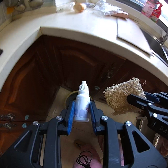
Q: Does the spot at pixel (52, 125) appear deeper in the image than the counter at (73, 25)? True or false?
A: false
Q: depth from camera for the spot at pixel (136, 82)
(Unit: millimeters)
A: Approximately 142 mm.
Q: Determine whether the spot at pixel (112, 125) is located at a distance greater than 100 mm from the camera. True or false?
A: false
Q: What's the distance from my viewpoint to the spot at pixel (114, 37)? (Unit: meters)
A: It's 0.227 m away.
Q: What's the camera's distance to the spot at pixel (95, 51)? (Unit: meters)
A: 0.281 m or so.
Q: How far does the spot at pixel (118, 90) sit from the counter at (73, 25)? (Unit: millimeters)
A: Best guess: 264 mm.
